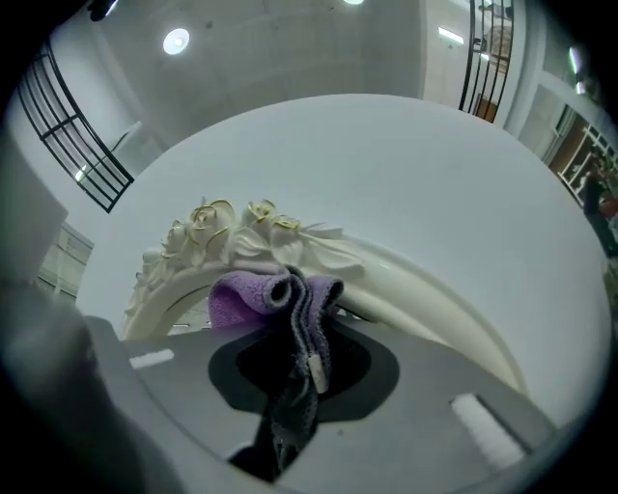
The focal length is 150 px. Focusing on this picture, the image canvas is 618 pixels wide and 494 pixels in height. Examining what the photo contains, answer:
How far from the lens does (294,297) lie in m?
0.10

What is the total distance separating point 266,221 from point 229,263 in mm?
52

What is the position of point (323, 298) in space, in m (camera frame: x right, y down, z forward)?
(0.010, 0.038, 0.096)

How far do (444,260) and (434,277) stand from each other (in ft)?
0.07

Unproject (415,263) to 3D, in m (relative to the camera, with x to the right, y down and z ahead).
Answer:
(0.079, 0.015, 0.093)

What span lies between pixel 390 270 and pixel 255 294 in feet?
0.30

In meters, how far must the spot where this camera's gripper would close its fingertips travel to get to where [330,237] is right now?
0.06

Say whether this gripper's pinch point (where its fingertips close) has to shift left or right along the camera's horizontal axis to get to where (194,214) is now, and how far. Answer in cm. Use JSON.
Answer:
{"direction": "left", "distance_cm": 11.4}

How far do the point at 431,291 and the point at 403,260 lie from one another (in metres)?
0.03

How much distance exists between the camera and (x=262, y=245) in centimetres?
11.4

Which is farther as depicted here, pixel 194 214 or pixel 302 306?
pixel 194 214

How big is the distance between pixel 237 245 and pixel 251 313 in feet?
0.19

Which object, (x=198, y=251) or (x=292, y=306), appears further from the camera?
(x=198, y=251)

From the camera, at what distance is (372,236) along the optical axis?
0.11m

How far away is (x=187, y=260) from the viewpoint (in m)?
0.13

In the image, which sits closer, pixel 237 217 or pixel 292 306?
pixel 292 306

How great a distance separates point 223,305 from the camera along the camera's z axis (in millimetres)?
98

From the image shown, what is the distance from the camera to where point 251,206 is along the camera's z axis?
119 mm

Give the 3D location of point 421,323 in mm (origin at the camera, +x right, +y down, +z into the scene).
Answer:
(70, 50, 71)

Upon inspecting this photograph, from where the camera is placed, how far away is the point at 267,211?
0.392 ft

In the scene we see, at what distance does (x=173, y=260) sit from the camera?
12.7cm

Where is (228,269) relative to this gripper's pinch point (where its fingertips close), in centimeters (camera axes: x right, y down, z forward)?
(-6.7, -2.8, 1.7)

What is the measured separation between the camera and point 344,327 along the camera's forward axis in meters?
0.08

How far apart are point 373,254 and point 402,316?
0.05m
